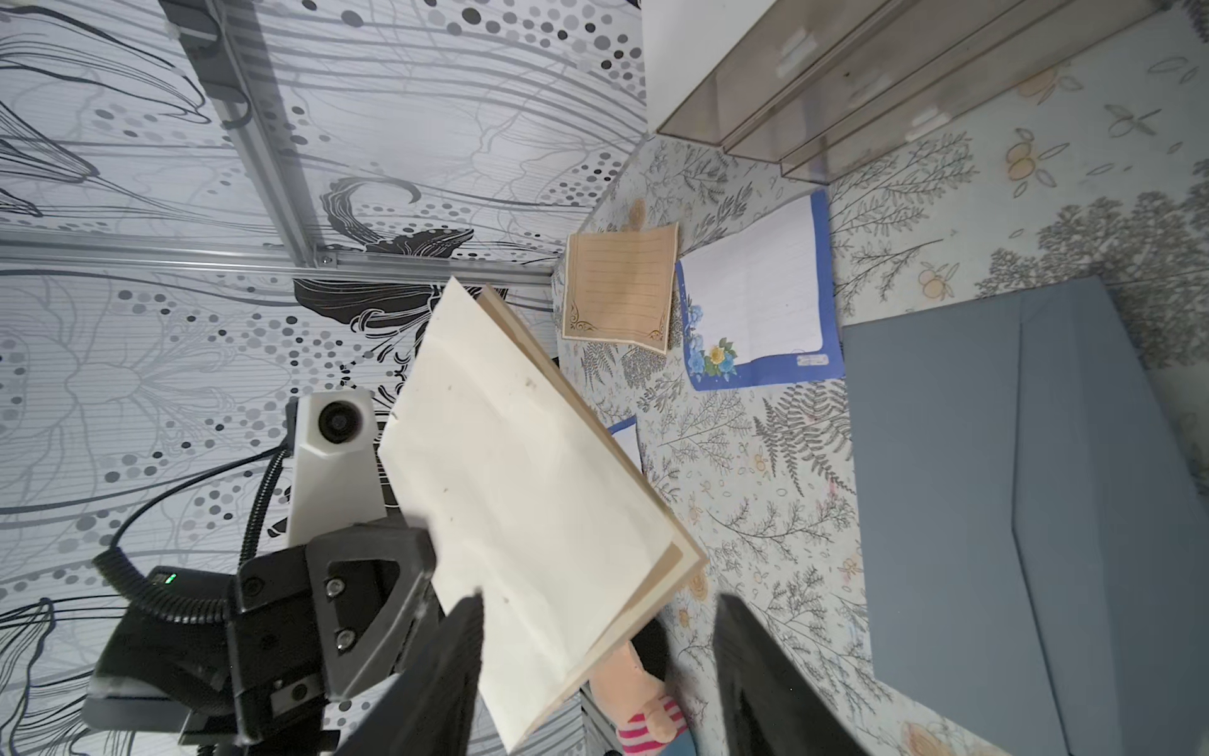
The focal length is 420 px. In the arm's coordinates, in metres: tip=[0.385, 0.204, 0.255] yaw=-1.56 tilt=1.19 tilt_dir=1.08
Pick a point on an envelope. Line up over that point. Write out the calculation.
Envelope: at (1034, 518)
Spot straight below the gripper: (1081, 500)
Offset right in the picture: about -0.016 m
Offset up in the picture: about -0.013 m
Picture right, in the arm's axes = (cos(yaw), sin(yaw)) = (cos(-1.56), sin(-1.56)) = (0.011, -1.000)
Picture up, in the arm's axes = (-sin(yaw), cos(yaw)) = (1.000, 0.011)
Move = offset right * picture right + offset up * picture up = -0.016 * (0.011, -1.000) + (-0.013) * (1.000, 0.011) = (-0.013, 0.016) m
Goal = tip + move = (0.385, 0.204) + (-0.013, 0.016) = (0.372, 0.220) m
Length of the move = sqrt((-0.013)^2 + 0.016^2) = 0.021 m
Already lined up (within 0.02 m)? 0.021 >= 0.02, so no
